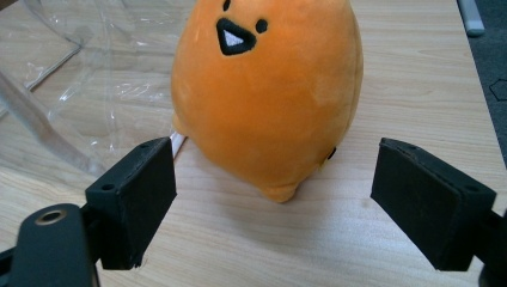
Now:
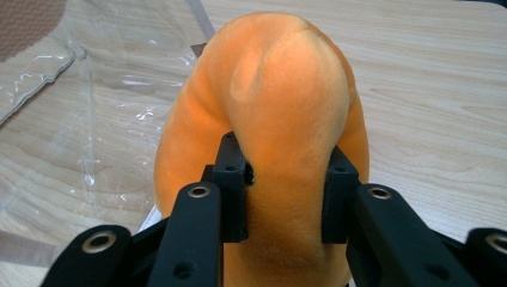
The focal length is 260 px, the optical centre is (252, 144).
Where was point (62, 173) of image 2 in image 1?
[78, 139]
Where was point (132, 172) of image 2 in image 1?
[143, 130]
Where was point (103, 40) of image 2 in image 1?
[101, 35]
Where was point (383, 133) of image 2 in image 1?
hidden
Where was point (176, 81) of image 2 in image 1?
[174, 59]
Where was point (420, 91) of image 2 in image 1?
[384, 44]
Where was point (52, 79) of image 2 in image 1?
[56, 69]
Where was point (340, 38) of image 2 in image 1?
hidden
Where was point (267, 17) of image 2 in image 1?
out of view
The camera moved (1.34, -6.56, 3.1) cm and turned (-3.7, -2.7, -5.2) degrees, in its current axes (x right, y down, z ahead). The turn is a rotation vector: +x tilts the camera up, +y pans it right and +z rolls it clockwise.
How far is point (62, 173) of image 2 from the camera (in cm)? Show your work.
Match in image 1: (78, 139)
Lens distortion: small
Corrected for the turn = (78, 139) rotated by (3.7, 2.7, 5.2) degrees = (96, 108)
Parallax in y = 108 - 173 = -65 px
Pixels from centre = 108 - 144 = -36 px
Depth = (focal length * move down - pixels from centre * move ahead) / parallax = (260 * (-6.56) - (-36) * 3.1) / (-65) = (-1705.6 - (-111.6)) / (-65) = -1594 / (-65) = 24.5 cm
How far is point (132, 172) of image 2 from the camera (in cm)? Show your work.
Match in image 1: (143, 130)
Lens distortion: small
Corrected for the turn = (143, 130) rotated by (3.7, 2.7, 5.2) degrees = (159, 104)
Parallax in y = 104 - 172 = -68 px
Pixels from centre = 104 - 144 = -40 px
Depth = (focal length * move down - pixels from centre * move ahead) / parallax = (260 * (-6.56) - (-40) * 3.1) / (-68) = (-1705.6 - (-124)) / (-68) = -1581.6 / (-68) = 23.3 cm
